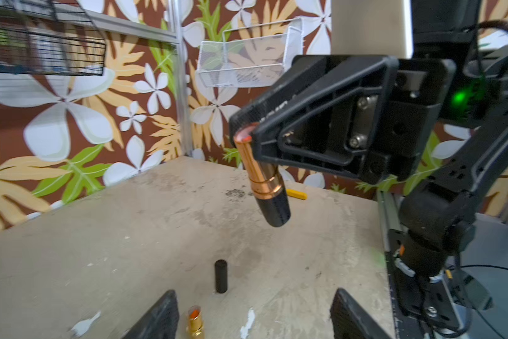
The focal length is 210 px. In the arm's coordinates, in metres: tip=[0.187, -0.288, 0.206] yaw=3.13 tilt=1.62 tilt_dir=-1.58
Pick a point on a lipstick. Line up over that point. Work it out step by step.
Lipstick: pixel (262, 181)
Where the gripper would land: below the picture
Error right in the picture: about 0.002 m
Error up in the picture: about 0.042 m
Picture right, in the arm's axes = (cos(yaw), sin(yaw)) = (cos(3.13), sin(3.13)) = (-1.000, 0.012)
Picture up, in the arm's axes = (-sin(yaw), cos(yaw)) = (-0.012, -1.000)
Move = error right * picture right + error up * picture up = 0.002 * (-1.000, 0.012) + 0.042 * (-0.012, -1.000) = (-0.003, -0.042) m
Goal = tip + move = (0.187, -0.288) + (-0.003, -0.042) = (0.184, -0.330) m
Distance to move = sqrt((-0.003)^2 + (-0.042)^2) = 0.042 m
Already lined up (within 0.02 m)? 0.042 >= 0.02, so no
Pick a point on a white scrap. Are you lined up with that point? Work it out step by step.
White scrap: pixel (85, 326)
Where the gripper would land: below the picture
Error right in the picture: about -0.218 m
Error up in the picture: about 0.110 m
Picture right, in the arm's axes = (cos(yaw), sin(yaw)) = (cos(3.13), sin(3.13)) = (-1.000, 0.012)
Picture up, in the arm's axes = (-sin(yaw), cos(yaw)) = (-0.012, -1.000)
Move = error right * picture right + error up * picture up = -0.218 * (-1.000, 0.012) + 0.110 * (-0.012, -1.000) = (0.217, -0.113) m
Goal = tip + move = (0.187, -0.288) + (0.217, -0.113) = (0.404, -0.401) m
Distance to move = sqrt(0.217^2 + (-0.113)^2) = 0.245 m
Lined up (within 0.02 m)? 0.245 >= 0.02, so no
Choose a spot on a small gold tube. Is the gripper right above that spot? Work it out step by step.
Small gold tube: pixel (196, 329)
Where the gripper would land: below the picture
Error right in the picture: about -0.064 m
Error up in the picture: about 0.086 m
Picture right, in the arm's axes = (cos(yaw), sin(yaw)) = (cos(3.13), sin(3.13)) = (-1.000, 0.012)
Picture up, in the arm's axes = (-sin(yaw), cos(yaw)) = (-0.012, -1.000)
Move = error right * picture right + error up * picture up = -0.064 * (-1.000, 0.012) + 0.086 * (-0.012, -1.000) = (0.063, -0.087) m
Goal = tip + move = (0.187, -0.288) + (0.063, -0.087) = (0.250, -0.375) m
Distance to move = sqrt(0.063^2 + (-0.087)^2) = 0.107 m
Lined up (within 0.02 m)? 0.107 >= 0.02, so no
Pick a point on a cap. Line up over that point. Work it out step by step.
Cap: pixel (220, 276)
Where the gripper would land: below the picture
Error right in the picture: about -0.049 m
Error up in the picture: about 0.162 m
Picture right, in the arm's axes = (cos(yaw), sin(yaw)) = (cos(3.13), sin(3.13)) = (-1.000, 0.012)
Picture up, in the arm's axes = (-sin(yaw), cos(yaw)) = (-0.012, -1.000)
Move = error right * picture right + error up * picture up = -0.049 * (-1.000, 0.012) + 0.162 * (-0.012, -1.000) = (0.047, -0.163) m
Goal = tip + move = (0.187, -0.288) + (0.047, -0.163) = (0.234, -0.451) m
Distance to move = sqrt(0.047^2 + (-0.163)^2) = 0.170 m
Already lined up (within 0.02 m)? 0.170 >= 0.02, so no
